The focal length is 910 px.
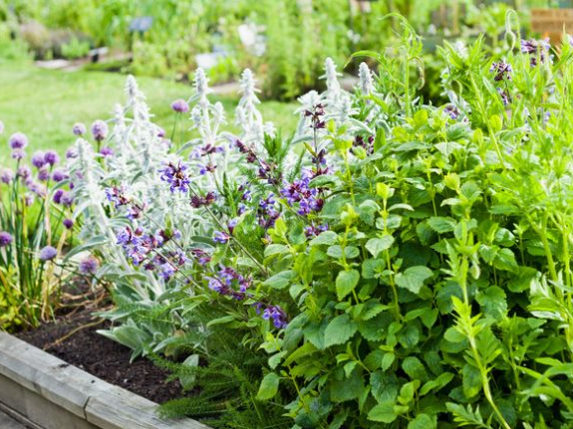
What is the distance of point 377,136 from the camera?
2438 millimetres

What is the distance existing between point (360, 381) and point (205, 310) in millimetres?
649

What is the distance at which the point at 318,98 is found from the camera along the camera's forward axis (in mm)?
2971

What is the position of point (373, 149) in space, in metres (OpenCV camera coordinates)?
(0.25, -0.19, 2.61)

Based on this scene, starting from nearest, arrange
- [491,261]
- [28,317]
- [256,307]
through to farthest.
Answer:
[491,261] < [256,307] < [28,317]

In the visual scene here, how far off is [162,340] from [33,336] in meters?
0.75

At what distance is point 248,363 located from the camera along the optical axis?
267 centimetres

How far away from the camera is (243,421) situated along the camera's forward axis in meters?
2.56

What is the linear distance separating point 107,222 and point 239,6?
296 inches

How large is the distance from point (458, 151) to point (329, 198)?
0.44 meters

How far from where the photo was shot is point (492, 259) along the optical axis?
2.10 metres

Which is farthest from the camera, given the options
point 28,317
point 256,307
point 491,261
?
point 28,317

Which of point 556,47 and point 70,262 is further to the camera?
point 70,262

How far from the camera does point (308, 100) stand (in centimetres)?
303

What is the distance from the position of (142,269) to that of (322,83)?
4.72 m

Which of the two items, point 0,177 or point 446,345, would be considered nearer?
point 446,345

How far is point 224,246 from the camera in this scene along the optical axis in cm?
273

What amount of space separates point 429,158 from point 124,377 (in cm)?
147

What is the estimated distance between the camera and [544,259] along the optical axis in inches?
88.5

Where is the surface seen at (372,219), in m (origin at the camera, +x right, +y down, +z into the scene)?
(0.21, 0.01, 2.22)

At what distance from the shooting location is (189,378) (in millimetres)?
2855

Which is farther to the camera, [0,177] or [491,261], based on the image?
[0,177]

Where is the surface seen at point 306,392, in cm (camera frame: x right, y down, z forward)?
(5, 47, 241)
